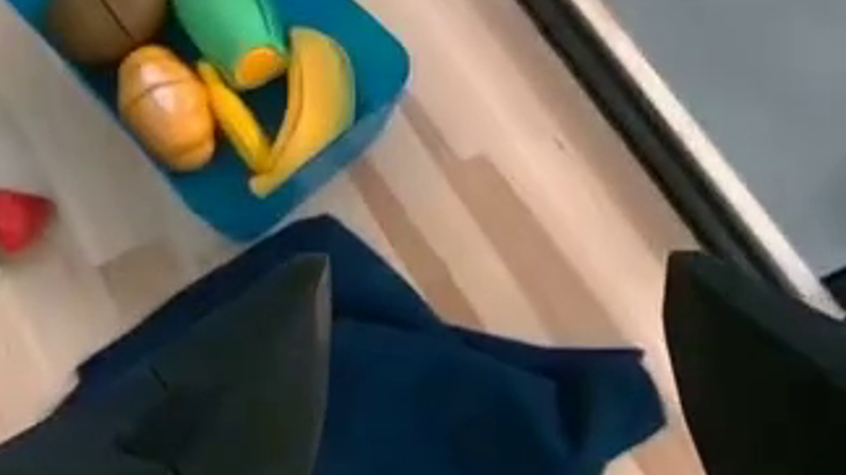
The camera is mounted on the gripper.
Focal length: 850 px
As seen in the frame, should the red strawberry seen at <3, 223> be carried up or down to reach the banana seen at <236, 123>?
Up
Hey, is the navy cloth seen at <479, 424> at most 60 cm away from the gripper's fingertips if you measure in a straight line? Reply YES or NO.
YES
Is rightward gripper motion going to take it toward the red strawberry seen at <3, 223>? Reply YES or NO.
NO
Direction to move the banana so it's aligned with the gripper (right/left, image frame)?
Right
